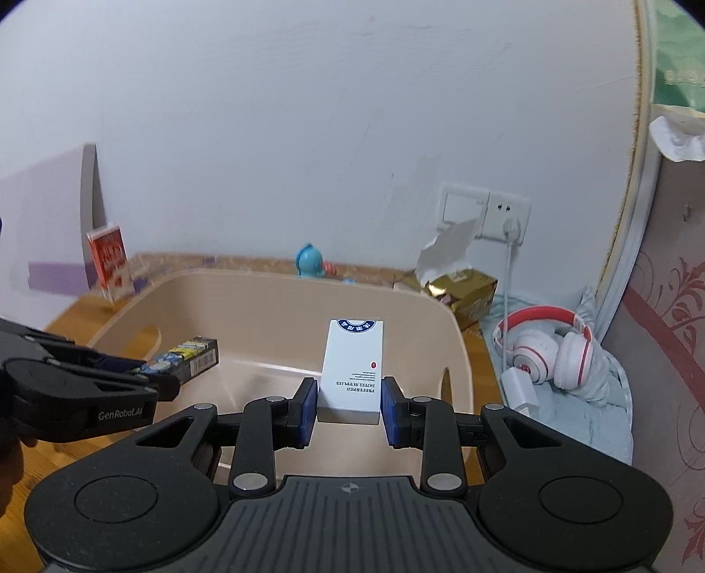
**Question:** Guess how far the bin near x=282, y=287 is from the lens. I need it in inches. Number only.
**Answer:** 13

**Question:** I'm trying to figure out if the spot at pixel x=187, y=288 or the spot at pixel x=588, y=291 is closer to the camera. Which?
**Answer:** spot at pixel x=187, y=288

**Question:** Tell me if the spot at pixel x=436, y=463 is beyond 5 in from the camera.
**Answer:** No.

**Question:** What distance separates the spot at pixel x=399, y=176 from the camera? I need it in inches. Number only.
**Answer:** 21

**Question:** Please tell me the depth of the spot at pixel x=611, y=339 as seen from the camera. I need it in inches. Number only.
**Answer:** 22

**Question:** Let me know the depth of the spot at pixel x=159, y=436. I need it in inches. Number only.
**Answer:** 3

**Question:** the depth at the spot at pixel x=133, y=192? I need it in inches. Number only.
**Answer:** 24

